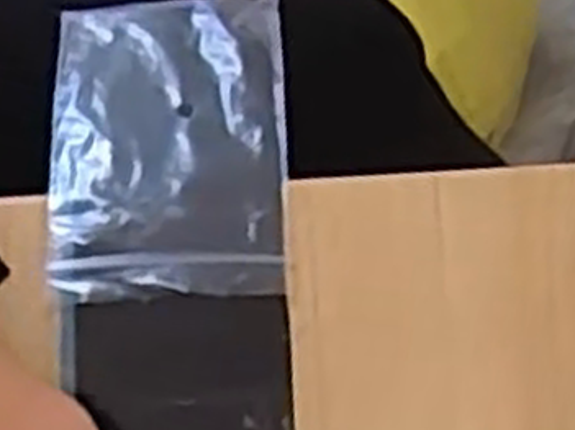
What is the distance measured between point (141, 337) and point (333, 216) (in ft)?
0.21

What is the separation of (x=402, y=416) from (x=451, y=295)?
3.8cm

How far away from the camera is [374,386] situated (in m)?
0.36

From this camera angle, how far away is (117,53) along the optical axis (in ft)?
1.33

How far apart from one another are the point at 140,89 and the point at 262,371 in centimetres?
9.7

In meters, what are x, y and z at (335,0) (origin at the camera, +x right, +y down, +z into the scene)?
(0.019, -0.087, 0.532)

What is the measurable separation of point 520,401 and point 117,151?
0.14 meters

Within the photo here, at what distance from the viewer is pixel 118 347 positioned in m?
0.36

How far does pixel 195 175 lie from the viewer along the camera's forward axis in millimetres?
378

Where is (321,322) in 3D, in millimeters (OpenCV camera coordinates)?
(10, 30, 364)

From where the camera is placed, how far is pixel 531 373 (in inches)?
13.88

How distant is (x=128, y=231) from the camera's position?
14.63 inches

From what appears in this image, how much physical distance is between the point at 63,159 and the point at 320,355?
97 mm

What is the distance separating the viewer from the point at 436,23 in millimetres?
767

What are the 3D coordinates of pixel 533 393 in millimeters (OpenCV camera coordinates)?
(67, 49, 351)

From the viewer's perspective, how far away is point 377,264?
370 millimetres

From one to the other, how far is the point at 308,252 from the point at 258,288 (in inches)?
0.76

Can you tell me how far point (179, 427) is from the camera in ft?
1.15
